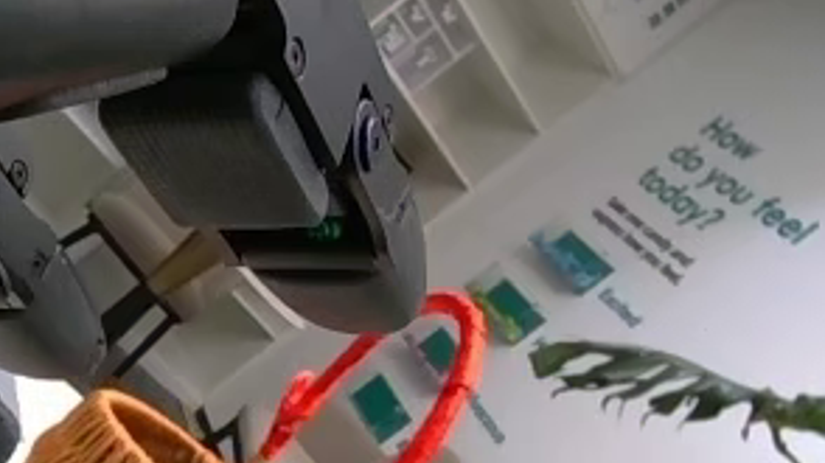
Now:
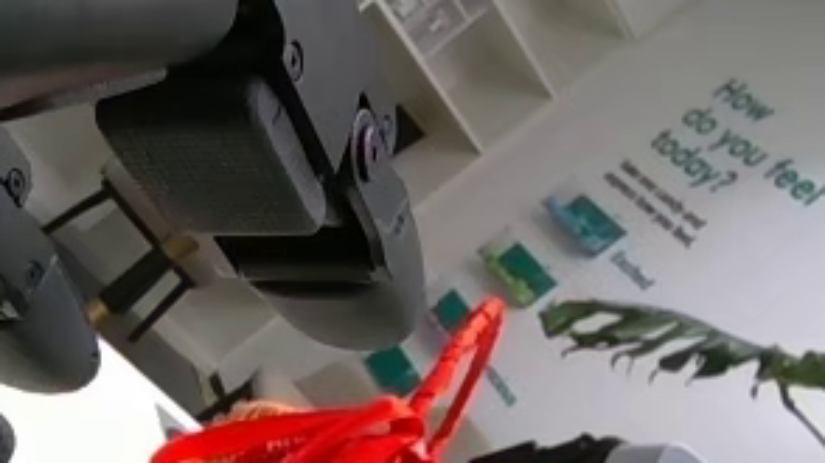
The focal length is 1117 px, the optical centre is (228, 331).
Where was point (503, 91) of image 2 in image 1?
[490, 126]
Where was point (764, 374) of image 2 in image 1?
[756, 417]
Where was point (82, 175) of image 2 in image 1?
[68, 210]
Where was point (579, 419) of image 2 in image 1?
[568, 458]
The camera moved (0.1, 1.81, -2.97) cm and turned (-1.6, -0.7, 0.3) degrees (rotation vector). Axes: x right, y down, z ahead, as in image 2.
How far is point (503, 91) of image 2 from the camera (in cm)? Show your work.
Match in image 1: (490, 126)
Lens distortion: small
Without the rotation = (490, 126) rotated by (1.6, 0.7, -0.3) degrees = (505, 92)
Shift in x = 505 - 503 = 2 px, too small to triangulate
Estimated depth: about 439.9 cm
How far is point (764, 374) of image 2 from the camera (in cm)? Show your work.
Match in image 1: (756, 417)
Lens distortion: small
Without the rotation = (756, 417) rotated by (1.6, 0.7, -0.3) degrees = (772, 383)
Shift in y = 383 - 374 = 9 px, too small to triangulate
Estimated depth: about 207.2 cm
